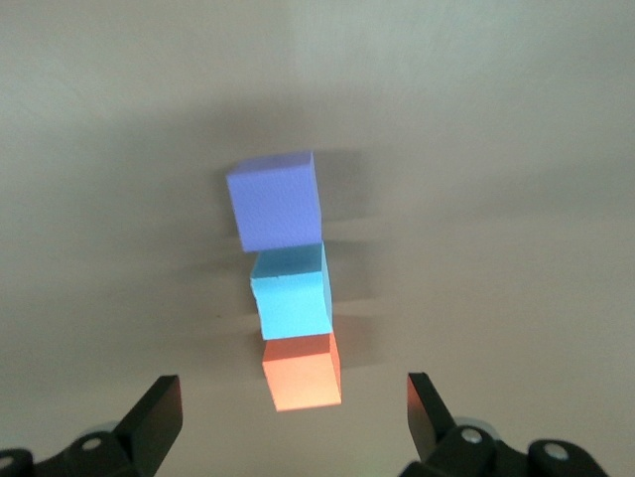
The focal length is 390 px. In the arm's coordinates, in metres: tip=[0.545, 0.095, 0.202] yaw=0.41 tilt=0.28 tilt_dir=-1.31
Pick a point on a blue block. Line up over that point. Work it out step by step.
Blue block: at (272, 188)
Spot straight below the gripper: (311, 244)
Offset right in the image ≈ -0.028 m
Offset up in the image ≈ 0.046 m
Image right, in the arm's axes = (cos(yaw), sin(yaw)) = (cos(0.41), sin(0.41)) = (0.917, 0.399)
Image up, in the arm's axes = (-sin(yaw), cos(yaw)) = (-0.399, 0.917)
Move = offset right × image right + offset up × image up = -0.028 × (0.917, 0.399) + 0.046 × (-0.399, 0.917) = (-0.044, 0.031) m
Target = tip + move = (0.545, 0.095) + (-0.044, 0.031) = (0.501, 0.126) m
Distance to move = √((-0.044)² + 0.031²) = 0.054 m
Already lined up (within 0.02 m)? 0.054 ≥ 0.02, so no
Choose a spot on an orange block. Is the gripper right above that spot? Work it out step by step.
Orange block: at (303, 373)
Spot straight below the gripper: (311, 244)
Offset right in the image ≈ -0.010 m
Offset up in the image ≈ -0.132 m
Image right, in the arm's axes = (cos(yaw), sin(yaw)) = (cos(0.41), sin(0.41)) = (0.917, 0.399)
Image up, in the arm's axes = (-sin(yaw), cos(yaw)) = (-0.399, 0.917)
Move = offset right × image right + offset up × image up = -0.010 × (0.917, 0.399) + (-0.132) × (-0.399, 0.917) = (0.043, -0.125) m
Target = tip + move = (0.545, 0.095) + (0.043, -0.125) = (0.588, -0.030) m
Distance to move = √(0.043² + (-0.125)²) = 0.132 m
Lined up (within 0.02 m)? 0.132 ≥ 0.02, so no
